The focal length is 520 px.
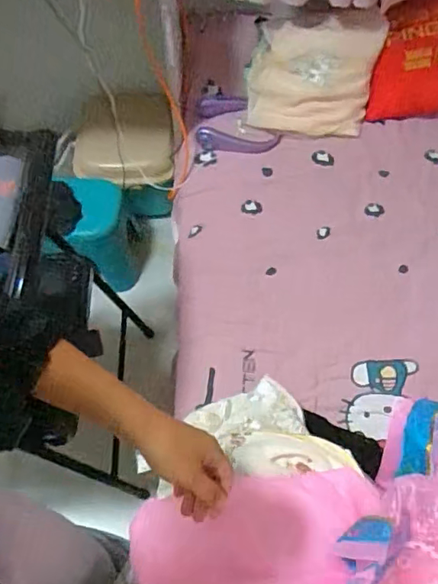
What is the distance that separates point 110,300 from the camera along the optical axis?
4.418 ft

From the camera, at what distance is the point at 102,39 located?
1.149 m

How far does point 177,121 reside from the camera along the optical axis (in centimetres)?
136.1

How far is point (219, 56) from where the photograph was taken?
55.71 inches

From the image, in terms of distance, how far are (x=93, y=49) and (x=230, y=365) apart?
0.752m

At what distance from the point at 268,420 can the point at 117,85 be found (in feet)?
2.904

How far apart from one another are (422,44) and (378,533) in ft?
3.912

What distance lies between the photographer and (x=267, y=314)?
1111 millimetres

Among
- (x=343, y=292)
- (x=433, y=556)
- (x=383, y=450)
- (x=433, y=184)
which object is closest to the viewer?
(x=433, y=556)

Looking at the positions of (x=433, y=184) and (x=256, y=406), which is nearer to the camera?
(x=256, y=406)

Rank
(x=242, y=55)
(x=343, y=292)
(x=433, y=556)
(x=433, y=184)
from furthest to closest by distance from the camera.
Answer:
(x=242, y=55)
(x=433, y=184)
(x=343, y=292)
(x=433, y=556)

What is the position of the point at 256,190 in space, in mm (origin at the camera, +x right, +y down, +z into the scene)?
(94, -246, 1263)

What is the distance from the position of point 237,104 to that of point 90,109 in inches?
15.91

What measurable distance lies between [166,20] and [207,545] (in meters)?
1.031

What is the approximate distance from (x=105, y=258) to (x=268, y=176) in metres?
0.585

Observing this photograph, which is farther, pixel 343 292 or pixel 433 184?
pixel 433 184

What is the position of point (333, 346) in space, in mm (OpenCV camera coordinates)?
(241, 113, 1056)

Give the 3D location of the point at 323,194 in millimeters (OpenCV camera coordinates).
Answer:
(255, -235, 1237)

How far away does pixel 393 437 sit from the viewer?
0.909 metres

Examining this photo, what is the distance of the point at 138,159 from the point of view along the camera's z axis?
1480 mm

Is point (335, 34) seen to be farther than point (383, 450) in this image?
Yes

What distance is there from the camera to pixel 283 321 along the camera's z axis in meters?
1.103

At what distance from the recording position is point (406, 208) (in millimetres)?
1195
